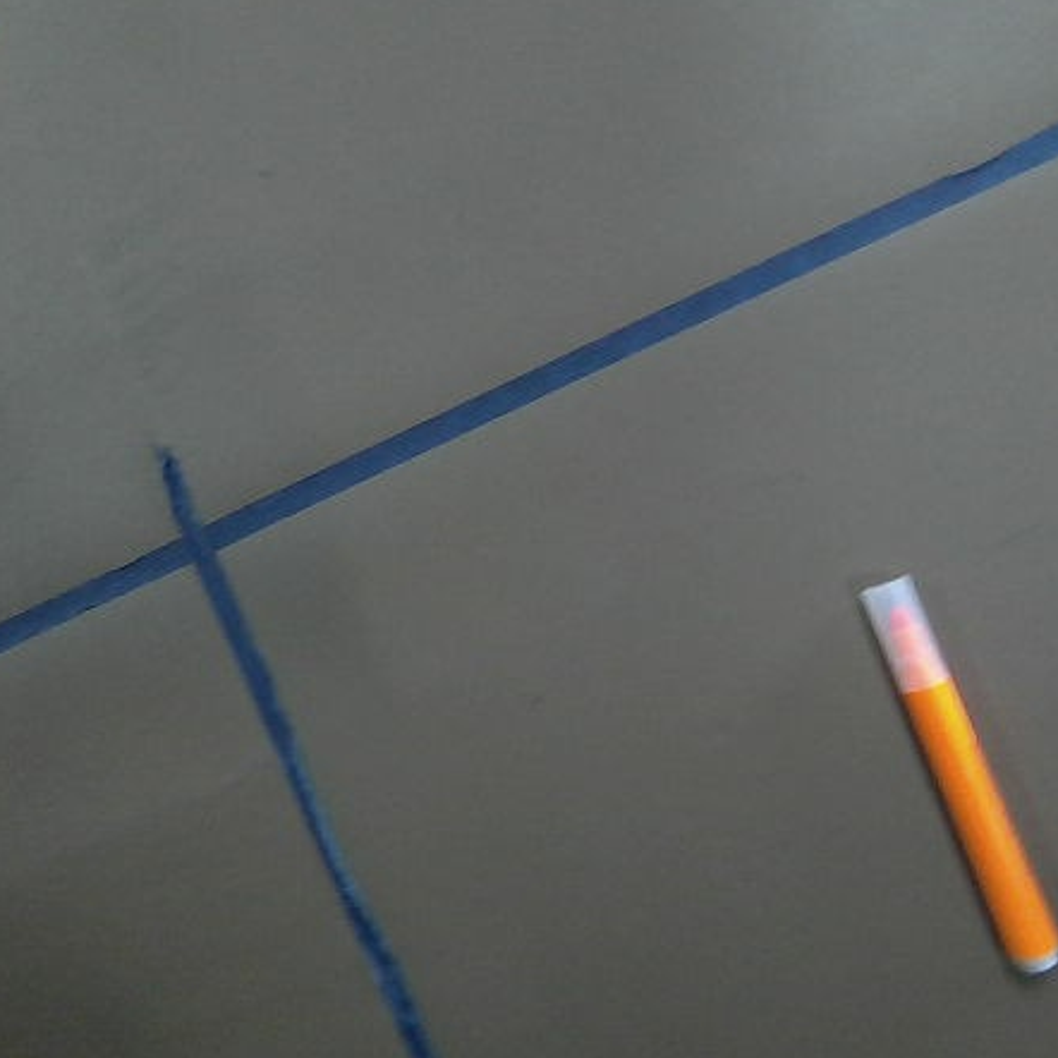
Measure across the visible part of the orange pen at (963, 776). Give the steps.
Physical size ≈ 13.4 cm
Endpoints: (884, 584), (1044, 971)
Size in the image = √((1044 − 884)² + (971 − 584)²) = 419 px
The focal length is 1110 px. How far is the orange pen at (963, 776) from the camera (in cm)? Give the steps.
Depth = focal length × physical size ÷ size in the image = 1110 × 13.4 ÷ 419 = 35.5 cm
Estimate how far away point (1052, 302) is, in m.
0.370
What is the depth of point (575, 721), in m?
0.382
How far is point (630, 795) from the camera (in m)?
0.380
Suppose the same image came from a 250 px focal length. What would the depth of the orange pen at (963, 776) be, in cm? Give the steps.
Depth = focal length × physical size ÷ size in the image = 250 × 13.4 ÷ 419 = 8.0 cm
